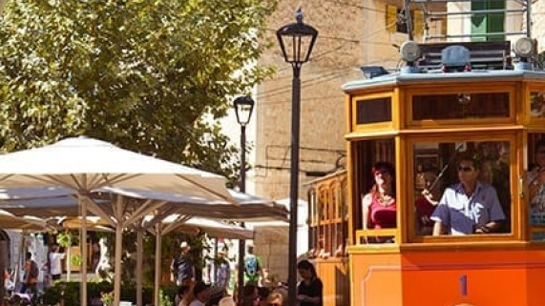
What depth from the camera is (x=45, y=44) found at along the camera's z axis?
31738mm

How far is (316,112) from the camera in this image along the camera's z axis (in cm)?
5635

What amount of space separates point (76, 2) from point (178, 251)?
9.47 metres

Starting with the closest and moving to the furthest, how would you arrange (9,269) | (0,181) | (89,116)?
1. (0,181)
2. (89,116)
3. (9,269)

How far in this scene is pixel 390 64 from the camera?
202 feet

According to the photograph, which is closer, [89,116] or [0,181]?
[0,181]

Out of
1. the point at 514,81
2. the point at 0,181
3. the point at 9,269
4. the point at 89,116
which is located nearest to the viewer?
the point at 514,81

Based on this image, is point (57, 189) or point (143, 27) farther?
point (143, 27)

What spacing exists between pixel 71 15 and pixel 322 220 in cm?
595

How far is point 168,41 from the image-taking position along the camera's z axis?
1280 inches

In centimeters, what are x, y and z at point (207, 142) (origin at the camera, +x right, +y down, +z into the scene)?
(-130, -21, 3531)

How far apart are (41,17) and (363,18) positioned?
26333mm

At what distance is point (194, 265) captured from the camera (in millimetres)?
38404

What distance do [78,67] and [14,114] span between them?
2265 mm

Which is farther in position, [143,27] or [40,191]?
[143,27]

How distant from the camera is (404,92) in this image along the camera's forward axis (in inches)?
579

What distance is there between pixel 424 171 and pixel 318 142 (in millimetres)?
41622

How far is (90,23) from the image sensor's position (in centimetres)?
3188

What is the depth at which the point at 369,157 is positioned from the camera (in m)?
15.1

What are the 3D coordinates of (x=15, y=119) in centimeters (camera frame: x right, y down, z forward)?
(-481, -62, 3303)

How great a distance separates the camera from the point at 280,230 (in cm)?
3625

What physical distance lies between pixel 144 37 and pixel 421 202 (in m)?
18.0

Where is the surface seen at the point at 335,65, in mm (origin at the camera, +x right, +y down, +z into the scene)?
(2051, -2856, 57243)
